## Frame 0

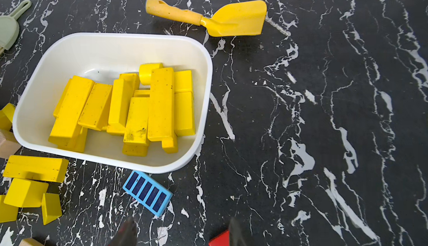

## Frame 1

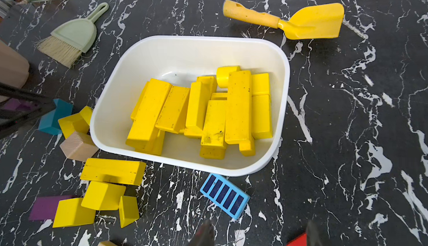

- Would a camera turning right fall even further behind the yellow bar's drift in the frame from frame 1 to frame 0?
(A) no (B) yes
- B
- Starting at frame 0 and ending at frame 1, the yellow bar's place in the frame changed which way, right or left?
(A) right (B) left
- A
